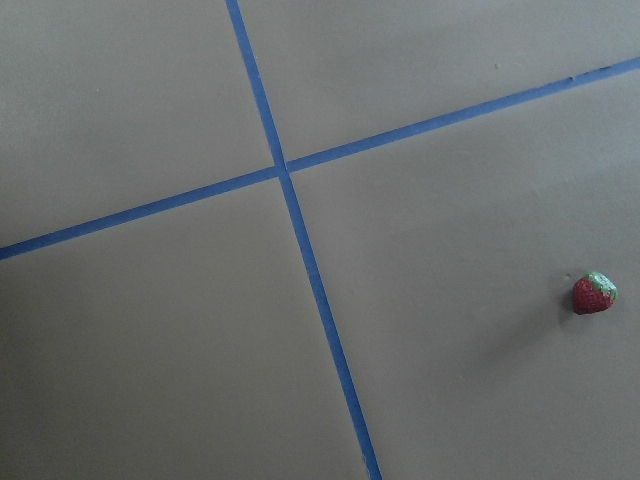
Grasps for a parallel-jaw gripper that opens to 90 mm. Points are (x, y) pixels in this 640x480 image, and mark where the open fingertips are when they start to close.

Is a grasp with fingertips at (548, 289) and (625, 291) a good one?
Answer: Yes

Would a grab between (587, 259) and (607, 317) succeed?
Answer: Yes

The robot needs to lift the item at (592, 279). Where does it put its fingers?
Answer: [[579, 263], [592, 323]]

